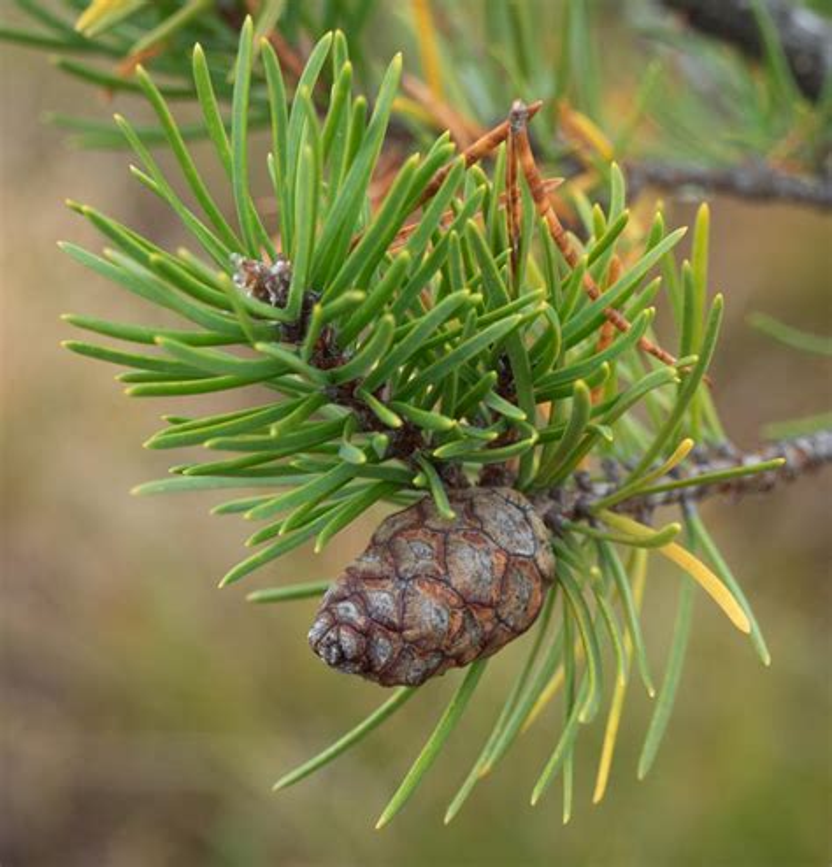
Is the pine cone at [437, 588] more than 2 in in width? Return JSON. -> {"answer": false}
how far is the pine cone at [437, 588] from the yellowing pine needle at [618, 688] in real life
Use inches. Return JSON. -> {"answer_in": 1.4}
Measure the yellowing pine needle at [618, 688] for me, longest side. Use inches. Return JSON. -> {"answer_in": 1.5}
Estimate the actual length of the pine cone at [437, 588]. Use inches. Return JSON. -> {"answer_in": 1.3}
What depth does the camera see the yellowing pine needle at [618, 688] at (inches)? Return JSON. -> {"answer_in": 9.4}
